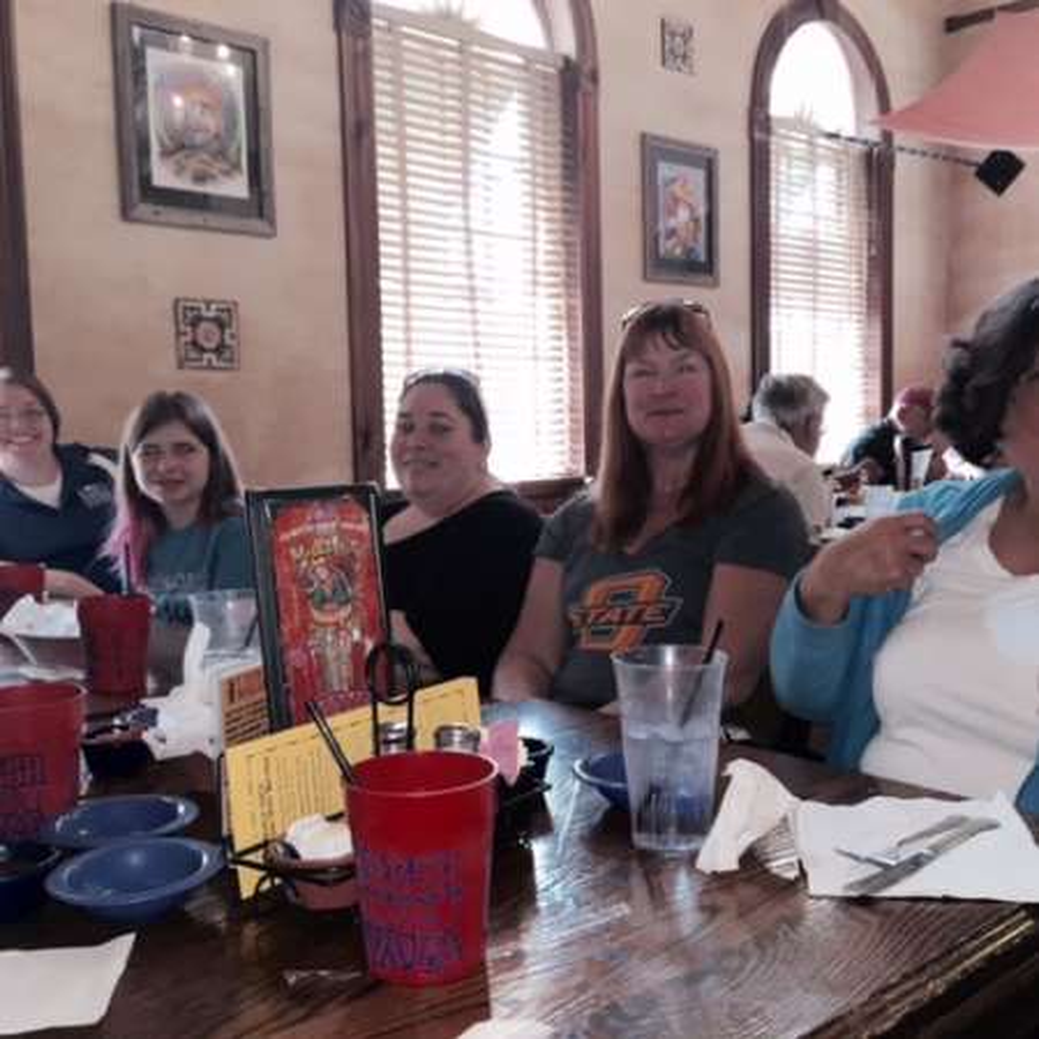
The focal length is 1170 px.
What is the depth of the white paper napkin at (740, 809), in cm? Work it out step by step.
Opposite edges: (749, 760), (712, 874)
True span ~ 9.8 cm
Span in the image = sqrt((749 - 712)**2 + (874 - 760)**2) = 120 px
Distance = focal length * true span / span in the image = 1170 * 9.8 / 120 = 95.5 cm
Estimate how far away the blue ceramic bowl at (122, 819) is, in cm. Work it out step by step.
Opposite edges: (47, 834), (198, 808)
True span ~ 12.8 cm
Span in the image = sqrt((198 - 47)**2 + (834 - 808)**2) = 153 px
Distance = focal length * true span / span in the image = 1170 * 12.8 / 153 = 97.9 cm
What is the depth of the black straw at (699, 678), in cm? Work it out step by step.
Opposite edges: (722, 619), (682, 725)
True span ~ 9.3 cm
Span in the image = sqrt((722 - 682)**2 + (725 - 619)**2) = 113 px
Distance = focal length * true span / span in the image = 1170 * 9.3 / 113 = 96.3 cm
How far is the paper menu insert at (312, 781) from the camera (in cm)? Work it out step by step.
Opposite edges: (235, 868), (476, 686)
True span ~ 23.1 cm
Span in the image = sqrt((476 - 235)**2 + (868 - 686)**2) = 302 px
Distance = focal length * true span / span in the image = 1170 * 23.1 / 302 = 89.5 cm
